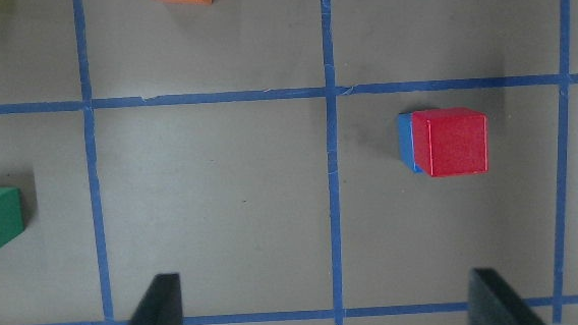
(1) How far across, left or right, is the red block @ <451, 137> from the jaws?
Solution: Roughly 12.1 centimetres to the right.
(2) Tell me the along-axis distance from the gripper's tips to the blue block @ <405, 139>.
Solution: It's 29.7 centimetres.
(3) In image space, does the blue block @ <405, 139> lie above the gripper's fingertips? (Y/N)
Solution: Y.
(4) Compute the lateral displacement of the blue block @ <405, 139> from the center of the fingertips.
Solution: It comes to 10.2 centimetres to the right.
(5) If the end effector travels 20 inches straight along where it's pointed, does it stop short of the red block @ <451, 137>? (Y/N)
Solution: N
